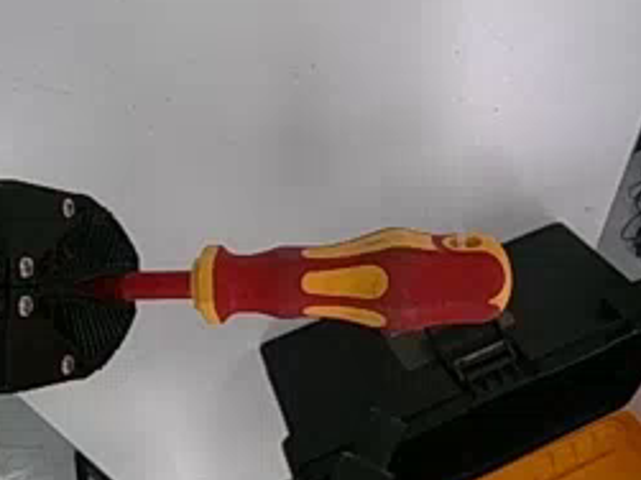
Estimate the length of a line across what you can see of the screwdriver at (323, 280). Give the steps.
Actual size ~ 12.9 cm
Edges: (98, 280), (512, 280)
Apparent size = 512 - 98 = 414 px
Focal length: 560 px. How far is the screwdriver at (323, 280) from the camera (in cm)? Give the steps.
Distance from the camera = focal length * actual size / apparent size = 560 * 12.9 / 414 = 17.4 cm
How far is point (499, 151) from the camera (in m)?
0.460
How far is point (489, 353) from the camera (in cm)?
46.0
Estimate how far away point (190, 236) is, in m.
0.402
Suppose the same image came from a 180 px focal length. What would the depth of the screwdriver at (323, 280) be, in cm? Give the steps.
Distance from the camera = focal length * actual size / apparent size = 180 * 12.9 / 414 = 5.6 cm
